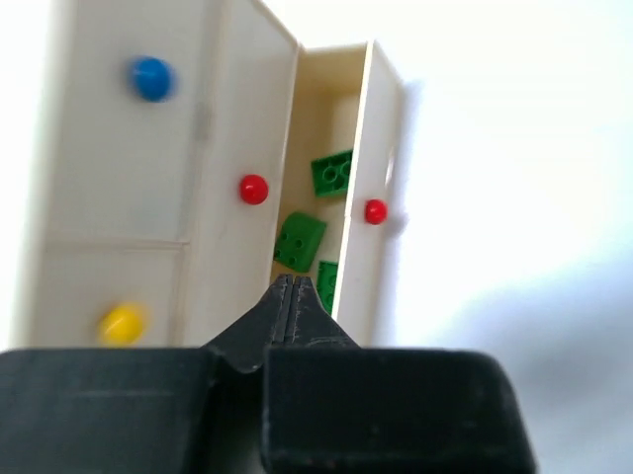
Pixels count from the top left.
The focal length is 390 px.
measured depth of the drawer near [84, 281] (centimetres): 16.1
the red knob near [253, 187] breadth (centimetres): 1.7
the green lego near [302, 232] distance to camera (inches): 13.1
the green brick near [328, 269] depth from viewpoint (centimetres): 32.5
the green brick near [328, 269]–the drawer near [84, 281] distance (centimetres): 19.8
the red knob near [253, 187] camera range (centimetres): 23.6
